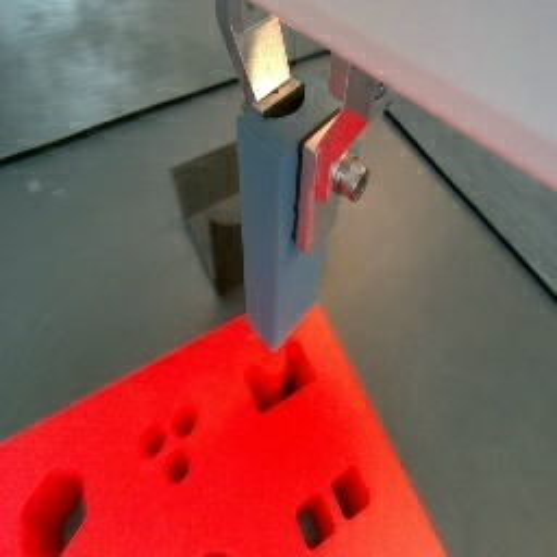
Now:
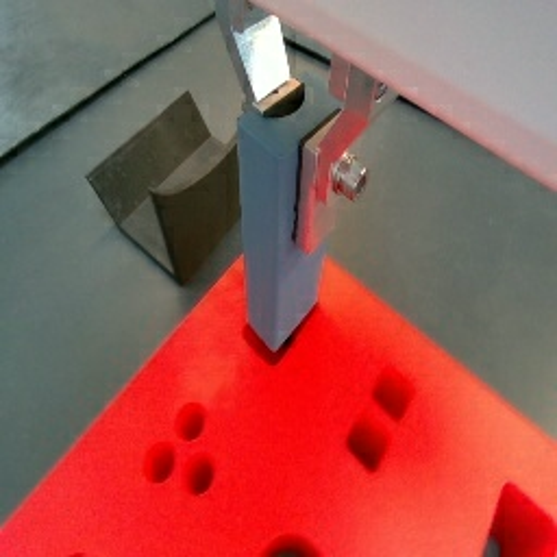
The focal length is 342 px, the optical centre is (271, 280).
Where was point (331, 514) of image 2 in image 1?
out of view
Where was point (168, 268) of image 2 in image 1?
[213, 276]
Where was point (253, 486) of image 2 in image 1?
[213, 501]
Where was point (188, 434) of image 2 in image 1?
[179, 430]
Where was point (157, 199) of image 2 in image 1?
[212, 226]
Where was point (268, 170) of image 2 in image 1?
moved
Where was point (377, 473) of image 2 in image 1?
[314, 551]
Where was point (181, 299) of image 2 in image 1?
[216, 308]
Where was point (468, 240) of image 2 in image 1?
[491, 383]
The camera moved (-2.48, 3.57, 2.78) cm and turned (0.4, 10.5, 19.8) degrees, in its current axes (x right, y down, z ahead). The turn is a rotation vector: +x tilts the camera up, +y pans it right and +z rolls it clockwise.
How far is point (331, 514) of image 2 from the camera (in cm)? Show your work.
Same point in image 1: out of view, so can't triangulate
Depth by eye ≈ 15.4 cm
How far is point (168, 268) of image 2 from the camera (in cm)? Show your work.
Same point in image 1: (213, 276)
Lens distortion: small
With the camera's turn undone = (213, 276) rotated by (-0.4, -10.5, -19.8) degrees = (150, 310)
Disparity in y = 310 − 268 = 42 px
Pixels from centre = 310 − 280 = 30 px
Depth = (focal length × move down − pixels from centre × move ahead) / disparity = (342 × 3.57 − 30 × 2.78) / 42 = (1220.94 − 83.4) / 42 = 1137.54 / 42 = 27.1 cm
